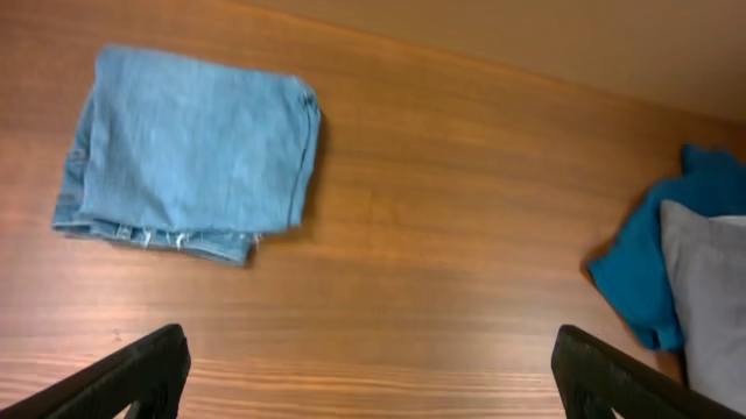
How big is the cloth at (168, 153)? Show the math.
Physical span ~ 25.0 cm
Endpoints: (74, 136), (308, 180)
Span in pixels = sqrt((308 - 74)**2 + (180 - 136)**2) = 238 px
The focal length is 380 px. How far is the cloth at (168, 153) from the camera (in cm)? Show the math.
Distance from the camera = focal length * physical span / span in pixels = 380 * 25.0 / 238 = 39.9 cm
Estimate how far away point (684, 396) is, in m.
0.061
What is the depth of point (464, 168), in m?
0.568
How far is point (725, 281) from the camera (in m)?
0.591
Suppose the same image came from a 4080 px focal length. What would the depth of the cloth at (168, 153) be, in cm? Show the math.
Distance from the camera = focal length * physical span / span in pixels = 4080 * 25.0 / 238 = 428.6 cm
